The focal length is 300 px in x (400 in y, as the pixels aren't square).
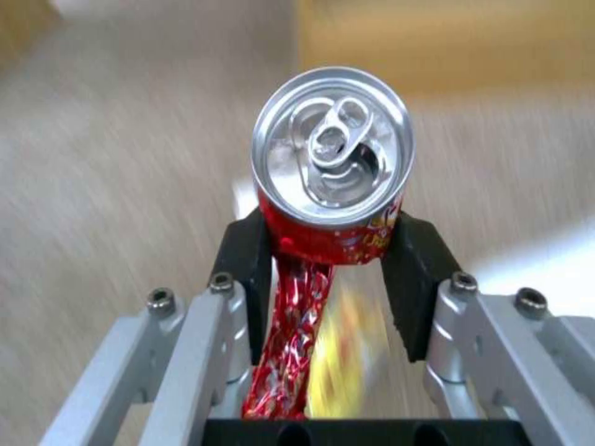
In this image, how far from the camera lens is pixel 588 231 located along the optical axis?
35.4cm

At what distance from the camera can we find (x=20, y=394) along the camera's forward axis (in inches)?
12.22

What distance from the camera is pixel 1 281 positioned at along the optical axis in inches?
14.68

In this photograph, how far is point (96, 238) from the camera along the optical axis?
15.77 inches

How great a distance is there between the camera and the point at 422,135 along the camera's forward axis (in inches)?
17.89

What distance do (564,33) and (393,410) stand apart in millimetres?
507

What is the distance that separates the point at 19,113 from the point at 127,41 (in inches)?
9.25

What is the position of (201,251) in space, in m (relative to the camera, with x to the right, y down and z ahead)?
(-0.122, 0.027, 0.381)

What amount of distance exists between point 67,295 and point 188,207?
0.532 ft

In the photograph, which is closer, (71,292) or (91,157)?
(71,292)

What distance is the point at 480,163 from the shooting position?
422 mm

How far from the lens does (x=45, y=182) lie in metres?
0.458

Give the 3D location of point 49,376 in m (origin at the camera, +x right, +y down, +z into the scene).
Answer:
(-0.265, 0.123, 0.317)

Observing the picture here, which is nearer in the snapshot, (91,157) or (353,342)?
(353,342)

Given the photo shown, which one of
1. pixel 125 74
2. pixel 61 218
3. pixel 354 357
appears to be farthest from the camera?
pixel 125 74

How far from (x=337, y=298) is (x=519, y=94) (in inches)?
16.54

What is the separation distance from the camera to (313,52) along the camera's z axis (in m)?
0.470

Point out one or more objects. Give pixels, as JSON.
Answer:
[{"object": "crushed red can", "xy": [331, 160]}]
